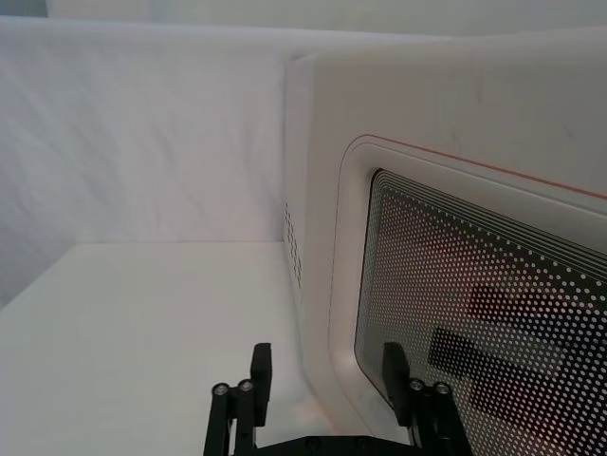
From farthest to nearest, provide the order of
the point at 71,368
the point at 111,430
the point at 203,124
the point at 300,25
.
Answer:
1. the point at 300,25
2. the point at 203,124
3. the point at 71,368
4. the point at 111,430

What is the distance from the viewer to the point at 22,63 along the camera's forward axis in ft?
1.50

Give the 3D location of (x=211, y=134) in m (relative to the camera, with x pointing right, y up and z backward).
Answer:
(-0.129, 0.128, -0.514)

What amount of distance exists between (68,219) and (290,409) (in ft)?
1.45

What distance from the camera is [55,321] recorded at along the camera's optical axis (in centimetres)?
38.4

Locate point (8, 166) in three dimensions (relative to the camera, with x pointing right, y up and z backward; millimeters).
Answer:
(-405, 83, -505)

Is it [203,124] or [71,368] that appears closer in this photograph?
[71,368]

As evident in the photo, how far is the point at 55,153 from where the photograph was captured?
505mm

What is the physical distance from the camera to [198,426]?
28.8cm

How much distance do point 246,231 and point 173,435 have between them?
13.12 inches

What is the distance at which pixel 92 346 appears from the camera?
0.36m

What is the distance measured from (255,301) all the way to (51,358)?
20.2 cm

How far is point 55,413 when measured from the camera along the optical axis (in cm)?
28.8

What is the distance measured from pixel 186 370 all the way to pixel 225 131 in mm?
313

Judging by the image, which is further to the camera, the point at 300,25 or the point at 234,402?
the point at 300,25

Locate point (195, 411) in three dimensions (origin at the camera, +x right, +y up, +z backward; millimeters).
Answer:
(-89, -147, -299)

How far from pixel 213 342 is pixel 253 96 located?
0.31m

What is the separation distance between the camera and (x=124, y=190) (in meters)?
0.54

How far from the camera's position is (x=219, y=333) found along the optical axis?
38.5cm

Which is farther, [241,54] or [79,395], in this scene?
[241,54]

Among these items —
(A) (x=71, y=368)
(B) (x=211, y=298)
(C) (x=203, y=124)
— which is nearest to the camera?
(A) (x=71, y=368)

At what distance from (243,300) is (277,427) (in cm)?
17.5

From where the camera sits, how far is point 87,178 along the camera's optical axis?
1.716 ft
